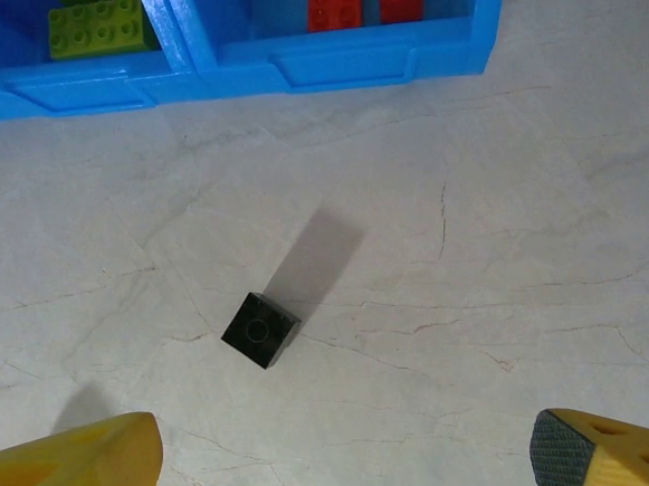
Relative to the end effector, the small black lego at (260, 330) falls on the left.
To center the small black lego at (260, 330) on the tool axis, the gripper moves 0.047 meters left and 0.068 meters down.
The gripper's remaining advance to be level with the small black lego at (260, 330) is 0.140 meters.
